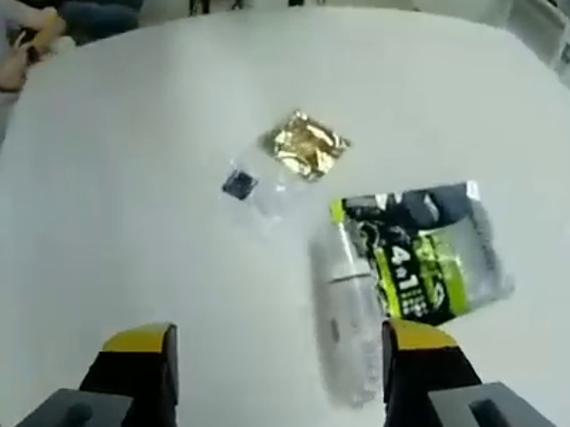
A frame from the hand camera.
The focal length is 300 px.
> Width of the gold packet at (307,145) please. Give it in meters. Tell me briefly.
The physical width of the gold packet at (307,145) comes out to 0.065m.
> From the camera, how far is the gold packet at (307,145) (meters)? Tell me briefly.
From the viewpoint of this photo, the gold packet at (307,145) is 0.268m away.
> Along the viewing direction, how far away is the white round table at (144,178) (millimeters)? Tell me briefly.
The white round table at (144,178) appears at a camera distance of 236mm.
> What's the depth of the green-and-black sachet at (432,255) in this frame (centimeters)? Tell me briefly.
The green-and-black sachet at (432,255) lies at roughly 21.9cm from the camera.
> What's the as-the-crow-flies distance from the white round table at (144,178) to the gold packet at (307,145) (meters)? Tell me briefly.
Straight-line distance, the white round table at (144,178) to the gold packet at (307,145): 0.146m.
